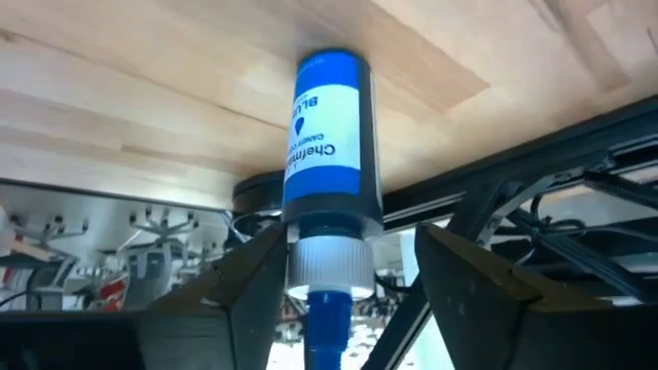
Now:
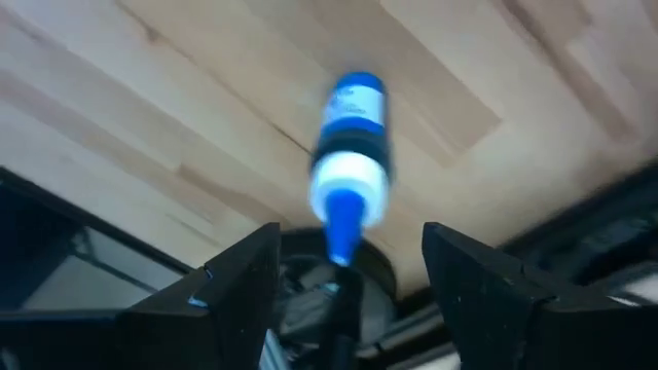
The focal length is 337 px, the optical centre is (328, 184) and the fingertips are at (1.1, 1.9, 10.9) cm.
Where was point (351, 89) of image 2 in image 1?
[316, 95]
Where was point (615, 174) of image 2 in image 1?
[594, 113]
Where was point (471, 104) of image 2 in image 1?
[459, 75]
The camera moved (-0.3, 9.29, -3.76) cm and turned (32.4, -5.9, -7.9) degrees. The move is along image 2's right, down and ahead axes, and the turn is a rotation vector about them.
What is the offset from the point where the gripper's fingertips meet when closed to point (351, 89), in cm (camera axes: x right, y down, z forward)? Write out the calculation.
In image 1: (316, 95)
Lens distortion: small
Corrected for the turn = (316, 95) rotated by (-32.4, 5.9, 7.9) degrees = (351, 292)
Disparity in y = 292 - 89 = 203 px
Pixels from centre = 292 - 184 = 108 px
Depth = (focal length × move down - pixels from centre × move ahead) / disparity = (337 × 9.29 - 108 × (-3.76)) / 203 = (3130.73 - (-406.08)) / 203 = 3536.81 / 203 = 17.4 cm
Right of the camera = (x - centre x) × depth / focal length = (351 - 328) × 17.4 / 337 = 1.2 cm
Down from the camera = (y - centre y) × depth / focal length = (89 - 184) × 17.4 / 337 = -4.9 cm
From the fingertips = (right, down, depth) - fingertips = (1.2, -4.9, 17.4) - (1.1, 1.9, 10.9) = (0.1, -6.8, 6.5) cm
Between the fingers? no
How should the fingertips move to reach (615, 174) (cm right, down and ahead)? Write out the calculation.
In image 1: (594, 113)
Lens distortion: small
Corrected for the turn = (594, 113) rotated by (-32.4, 5.9, 7.9) degrees = (676, 361)
Disparity in y = 361 - 174 = 187 px
Pixels from centre = 361 - 184 = 177 px
Depth = (focal length × move down - pixels from centre × move ahead) / disparity = (337 × 9.29 - 177 × (-3.76)) / 187 = (3130.73 - (-665.52)) / 187 = 3796.25 / 187 = 20.3 cm
Right of the camera ≈ 17.5 cm
Down from the camera ≈ -0.6 cm
From the fingertips = (right, down, depth) - fingertips = (17.5, -0.6, 20.3) - (1.1, 1.9, 10.9) = (16.4, -2.5, 9.4) cm
Between the fingers? no
